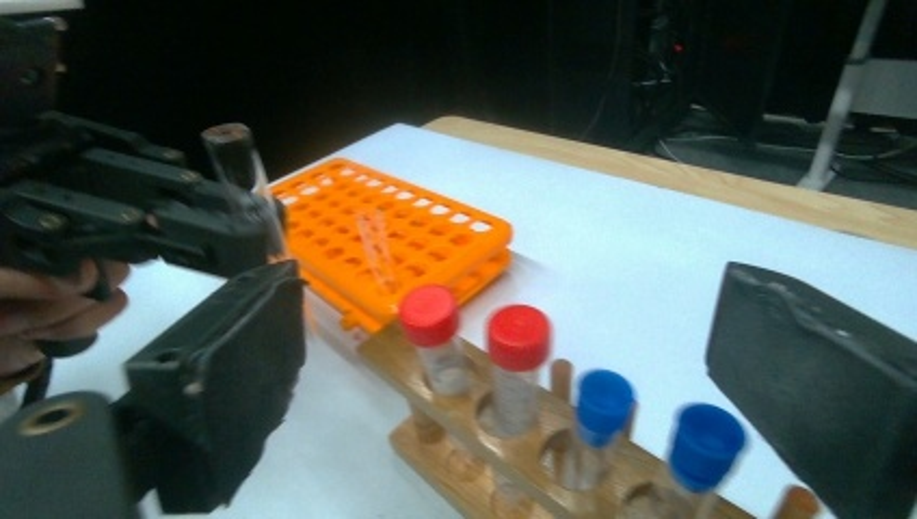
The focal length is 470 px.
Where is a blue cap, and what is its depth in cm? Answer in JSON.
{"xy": [708, 442], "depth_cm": 11.5}
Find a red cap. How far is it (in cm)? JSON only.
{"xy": [517, 327], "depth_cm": 14.6}
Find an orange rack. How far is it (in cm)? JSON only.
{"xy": [383, 238], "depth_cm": 28.2}
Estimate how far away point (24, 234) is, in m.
0.154
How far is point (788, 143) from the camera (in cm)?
177.5
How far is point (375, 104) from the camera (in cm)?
144.8
